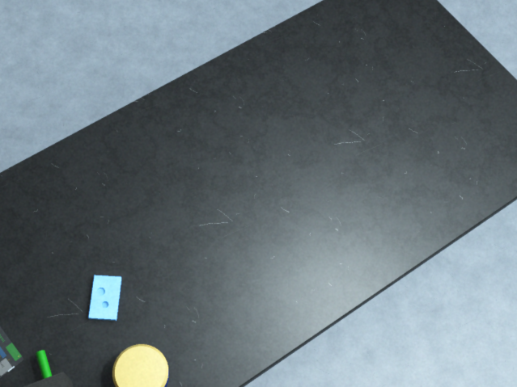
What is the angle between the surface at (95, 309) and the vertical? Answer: Approx. 90°
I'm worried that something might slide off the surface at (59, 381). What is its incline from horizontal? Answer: Approx. 0°
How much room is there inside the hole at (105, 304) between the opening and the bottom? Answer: Approx. 0.5 cm
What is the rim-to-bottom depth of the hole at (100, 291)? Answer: Approx. 0.4 cm
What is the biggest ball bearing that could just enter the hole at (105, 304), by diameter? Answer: Approx. 1.1 cm
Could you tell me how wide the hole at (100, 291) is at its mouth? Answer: Approx. 1.4 cm
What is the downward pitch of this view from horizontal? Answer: Approx. 65°
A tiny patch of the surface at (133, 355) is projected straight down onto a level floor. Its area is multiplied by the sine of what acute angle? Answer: Approx. 90°
